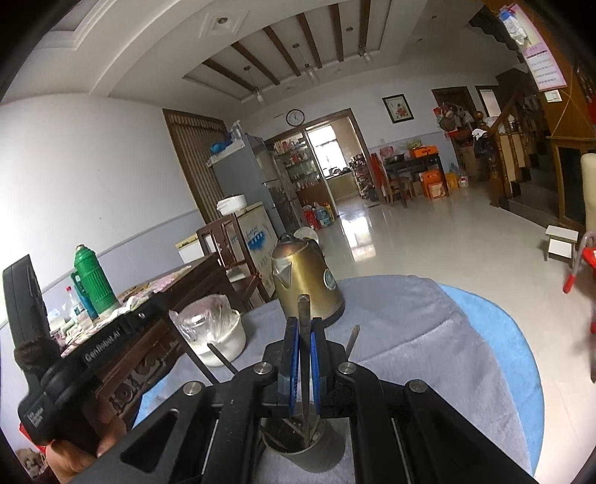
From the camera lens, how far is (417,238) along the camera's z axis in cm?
223.3

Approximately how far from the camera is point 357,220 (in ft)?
12.29

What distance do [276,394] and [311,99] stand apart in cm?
488.3

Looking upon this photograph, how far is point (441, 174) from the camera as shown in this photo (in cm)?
319.9

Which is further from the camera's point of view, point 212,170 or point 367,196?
point 367,196

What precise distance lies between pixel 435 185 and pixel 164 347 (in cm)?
413.7

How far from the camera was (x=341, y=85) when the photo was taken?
3.44m

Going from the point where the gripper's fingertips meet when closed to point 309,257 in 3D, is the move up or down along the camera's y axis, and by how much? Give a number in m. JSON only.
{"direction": "up", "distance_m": 0.049}

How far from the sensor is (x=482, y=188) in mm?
2887

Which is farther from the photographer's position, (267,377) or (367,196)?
(367,196)

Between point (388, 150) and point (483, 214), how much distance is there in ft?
7.65

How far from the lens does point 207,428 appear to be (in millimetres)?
60

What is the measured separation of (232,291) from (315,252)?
25.39 inches

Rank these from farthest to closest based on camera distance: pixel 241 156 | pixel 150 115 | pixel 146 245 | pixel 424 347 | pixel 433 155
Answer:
1. pixel 433 155
2. pixel 241 156
3. pixel 150 115
4. pixel 146 245
5. pixel 424 347

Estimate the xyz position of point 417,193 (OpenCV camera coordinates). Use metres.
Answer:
(2.203, -1.330, 3.809)

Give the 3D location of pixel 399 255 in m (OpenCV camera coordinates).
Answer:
(0.939, -0.076, 2.063)

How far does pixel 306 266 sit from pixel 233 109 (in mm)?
4193

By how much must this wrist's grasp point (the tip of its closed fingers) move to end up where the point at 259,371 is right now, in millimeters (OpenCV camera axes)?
(-17, 5, -49)

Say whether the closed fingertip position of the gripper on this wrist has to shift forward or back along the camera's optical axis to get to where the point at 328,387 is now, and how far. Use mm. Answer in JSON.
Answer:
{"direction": "back", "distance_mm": 54}

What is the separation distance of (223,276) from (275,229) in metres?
1.95

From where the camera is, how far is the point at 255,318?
0.72 m

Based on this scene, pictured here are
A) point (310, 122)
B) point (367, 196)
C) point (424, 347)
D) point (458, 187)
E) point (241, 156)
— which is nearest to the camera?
point (424, 347)

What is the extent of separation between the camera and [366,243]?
266.7cm

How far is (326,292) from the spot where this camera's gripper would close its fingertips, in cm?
40.7

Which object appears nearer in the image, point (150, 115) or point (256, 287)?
point (256, 287)

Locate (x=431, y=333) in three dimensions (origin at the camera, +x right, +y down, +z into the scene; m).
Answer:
(0.252, 0.136, 0.378)

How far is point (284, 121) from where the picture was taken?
3.98 metres
